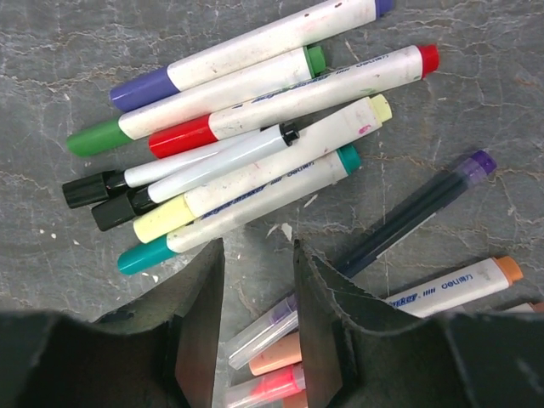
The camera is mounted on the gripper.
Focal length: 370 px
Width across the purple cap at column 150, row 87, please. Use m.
0.012 meters
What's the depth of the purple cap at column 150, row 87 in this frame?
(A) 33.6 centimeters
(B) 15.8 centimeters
B
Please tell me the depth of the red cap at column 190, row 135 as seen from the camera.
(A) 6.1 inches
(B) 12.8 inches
A
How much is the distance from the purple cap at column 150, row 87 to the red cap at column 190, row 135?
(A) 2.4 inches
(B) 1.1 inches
B
